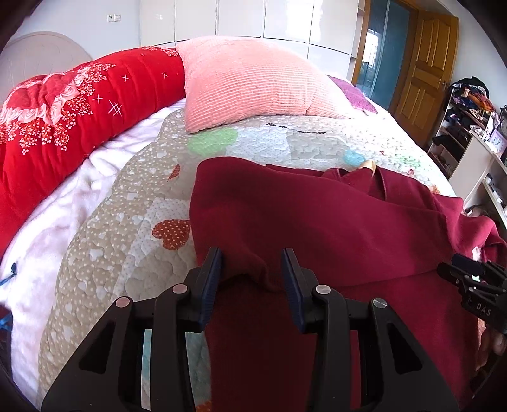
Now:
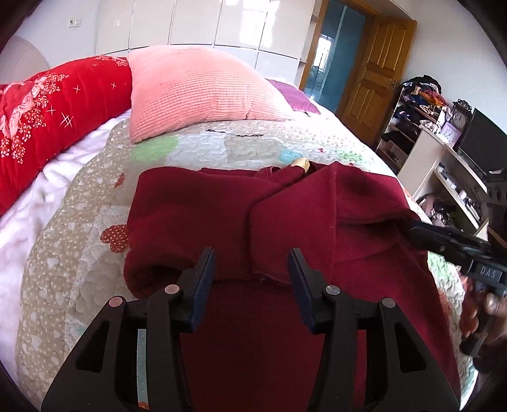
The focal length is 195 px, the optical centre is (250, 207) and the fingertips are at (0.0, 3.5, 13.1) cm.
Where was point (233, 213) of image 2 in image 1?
[304, 216]
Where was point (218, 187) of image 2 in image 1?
[289, 186]
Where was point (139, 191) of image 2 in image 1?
[198, 183]
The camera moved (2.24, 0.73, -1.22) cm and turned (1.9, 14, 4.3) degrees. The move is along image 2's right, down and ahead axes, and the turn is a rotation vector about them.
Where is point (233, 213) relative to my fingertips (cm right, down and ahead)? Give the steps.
Match in image 1: (304, 216)
Lens distortion: small
Without the rotation = (304, 216) rotated by (-1.9, -14, -4.3) degrees = (256, 220)
Disparity in x = 256 - 233 = 23 px
Pixels from centre = 256 - 250 = 6 px
Depth = (focal length * move right - pixels from centre * move ahead) / disparity = (195 * 2.24 - 6 * (-1.22)) / 23 = (436.8 - (-7.32)) / 23 = 444.12 / 23 = 19.3 cm
Right of the camera = (x - centre x) * depth / focal length = (233 - 250) * 19.3 / 195 = -1.7 cm
Down from the camera = (y - centre y) * depth / focal length = (213 - 207) * 19.3 / 195 = 0.6 cm
From the fingertips = (right, down, depth) - fingertips = (-1.7, 0.6, 19.3) - (0.0, 3.5, 13.1) = (-1.7, -2.9, 6.2) cm
Would the fingertips close on that exact spot? no
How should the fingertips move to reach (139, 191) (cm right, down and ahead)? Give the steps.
Match in image 1: (198, 183)
Lens distortion: too large to triangulate
Depth by eye ≈ 19.0 cm
Right of the camera ≈ -12.2 cm
Down from the camera ≈ -1.8 cm
From the fingertips = (right, down, depth) - fingertips = (-12.2, -1.8, 19.0) - (0.0, 3.5, 13.1) = (-12.2, -5.3, 5.9) cm
Would the fingertips close on that exact spot? no
